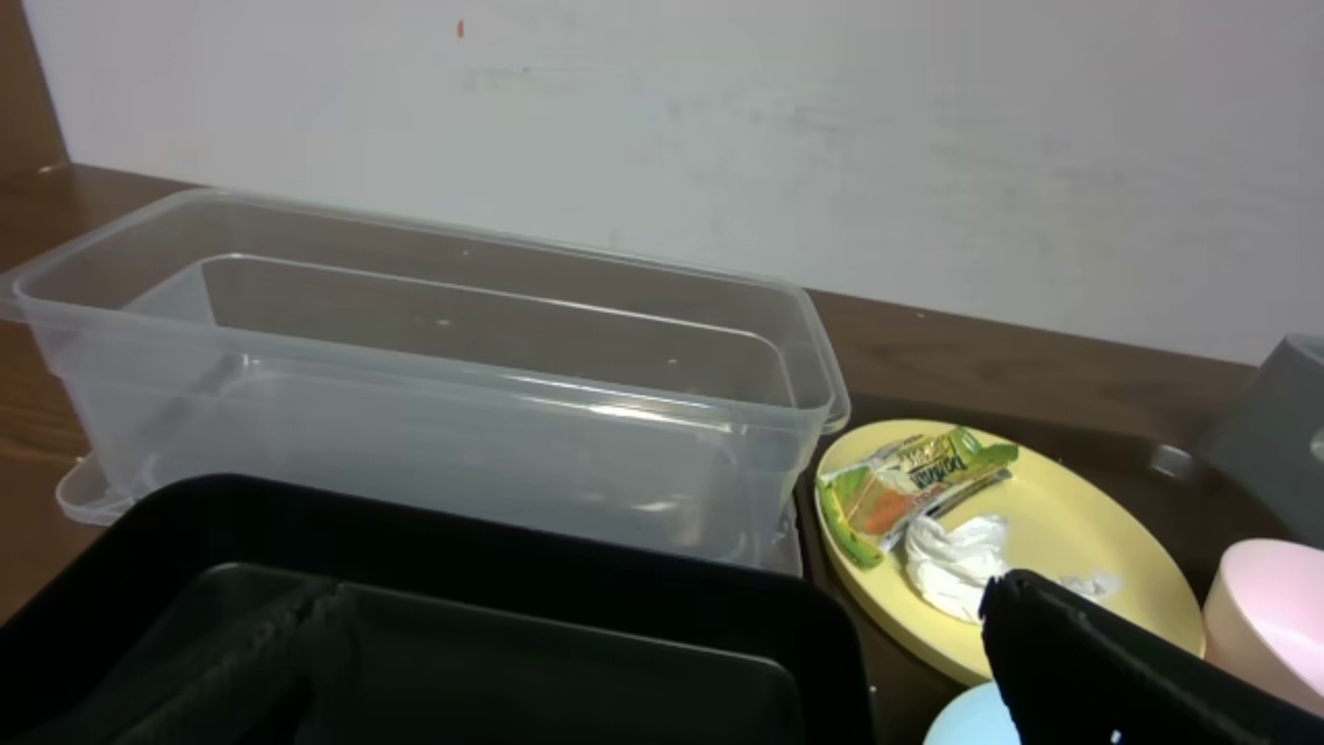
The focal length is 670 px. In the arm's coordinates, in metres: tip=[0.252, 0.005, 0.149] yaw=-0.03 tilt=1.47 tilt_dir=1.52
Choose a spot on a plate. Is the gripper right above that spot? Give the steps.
Plate: at (1078, 537)
Spot straight below the gripper: below the picture
Offset right in the picture ≈ 0.262 m
Offset up in the picture ≈ 0.205 m
Picture right, in the arm's axes = (cos(yaw), sin(yaw)) = (cos(-0.03), sin(-0.03)) = (1.000, -0.030)
Picture up, in the arm's axes = (-sin(yaw), cos(yaw)) = (0.030, 1.000)
Move = offset right × picture right + offset up × picture up = 0.262 × (1.000, -0.030) + 0.205 × (0.030, 1.000) = (0.268, 0.197) m
New position = tip + move = (0.252, 0.005) + (0.268, 0.197) = (0.520, 0.202) m
Distance to move = √(0.268² + 0.197²) = 0.333 m
Lined up (within 0.02 m)? 0.333 ≥ 0.02, so no
